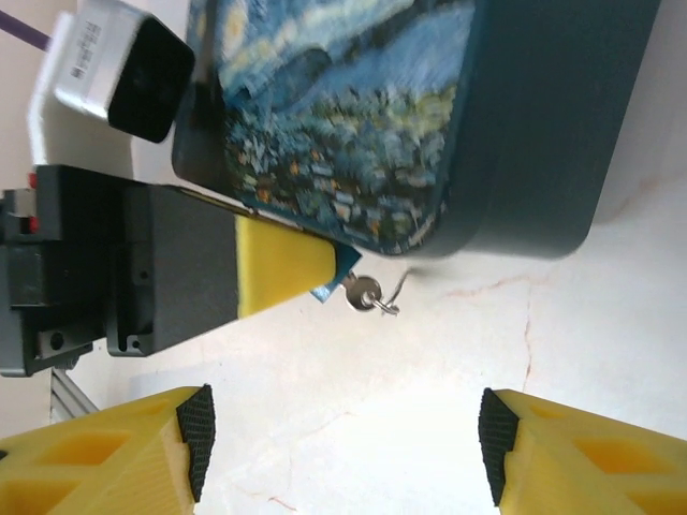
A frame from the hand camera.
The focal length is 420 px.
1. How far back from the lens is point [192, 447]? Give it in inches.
3.3 in or so.
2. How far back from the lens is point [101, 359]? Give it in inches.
20.6 in or so.
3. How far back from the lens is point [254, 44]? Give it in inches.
6.0 in or so.
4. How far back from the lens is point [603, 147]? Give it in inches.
5.3 in or so.
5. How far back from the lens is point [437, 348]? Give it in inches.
7.5 in or so.
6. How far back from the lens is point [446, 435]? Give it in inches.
7.3 in or so.
